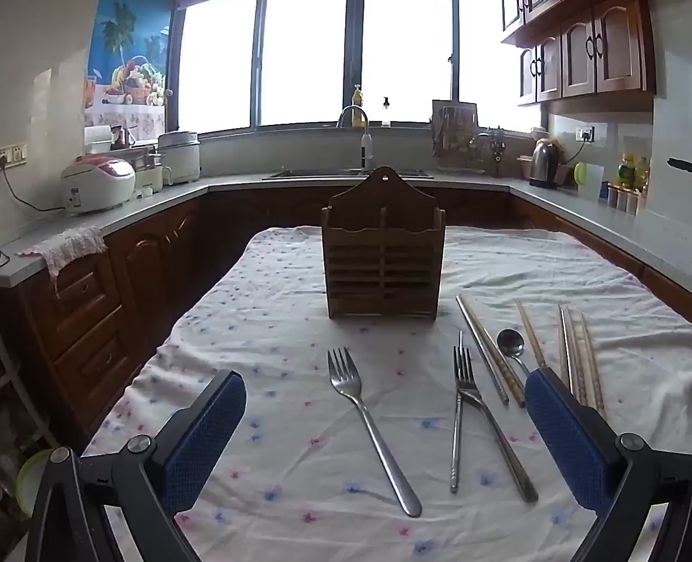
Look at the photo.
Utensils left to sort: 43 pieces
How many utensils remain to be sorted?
There are 43 pieces left to sort.

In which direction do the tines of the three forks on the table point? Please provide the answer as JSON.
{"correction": "There are two forks on the table, not three.", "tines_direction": "away from the camera"}

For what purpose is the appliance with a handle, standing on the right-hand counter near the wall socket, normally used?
Boiling water

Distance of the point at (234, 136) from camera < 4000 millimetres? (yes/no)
Yes

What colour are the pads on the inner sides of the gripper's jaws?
Dark blue

